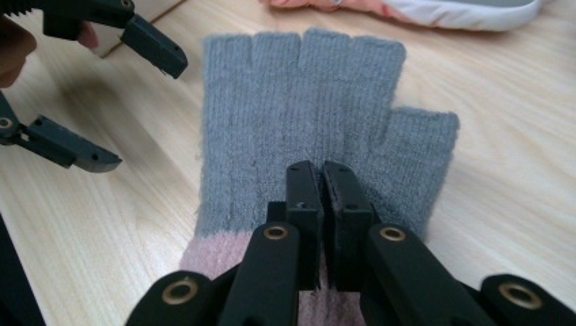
The surface at column 337, row 188 appears at a camera distance of 8 cm.
The distance between the camera and the surface at column 80, row 265 comes out to 17 cm.
The picture puts the surface at column 397, row 212 at a depth of 10 cm.
In camera coordinates, the surface at column 175, row 190 has a depth of 18 cm.
